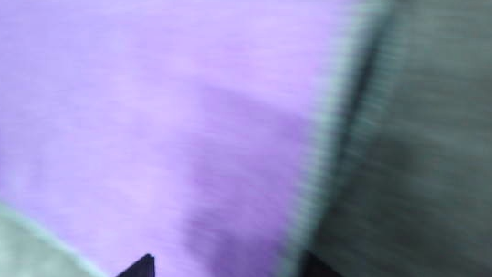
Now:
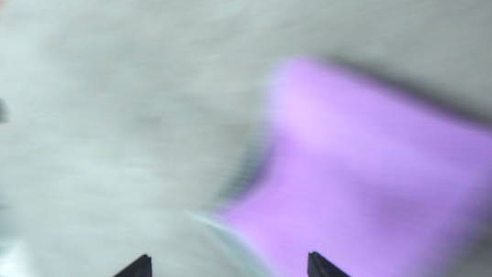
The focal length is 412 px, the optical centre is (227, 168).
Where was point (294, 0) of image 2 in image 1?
out of view
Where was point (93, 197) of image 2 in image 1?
out of view
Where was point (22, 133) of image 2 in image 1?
out of view
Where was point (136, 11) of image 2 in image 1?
out of view
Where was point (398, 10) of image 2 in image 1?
out of view
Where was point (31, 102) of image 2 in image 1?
out of view
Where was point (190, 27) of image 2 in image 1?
out of view
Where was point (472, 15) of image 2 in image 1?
out of view
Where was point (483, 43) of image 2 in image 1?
out of view
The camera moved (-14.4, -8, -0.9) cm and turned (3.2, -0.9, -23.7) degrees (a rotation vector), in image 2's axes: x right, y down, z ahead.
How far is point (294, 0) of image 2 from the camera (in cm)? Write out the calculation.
In image 1: out of view, so can't triangulate
Depth ≈ 27.6 cm
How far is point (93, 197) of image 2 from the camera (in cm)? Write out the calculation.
In image 1: out of view, so can't triangulate
Depth ≈ 35.6 cm
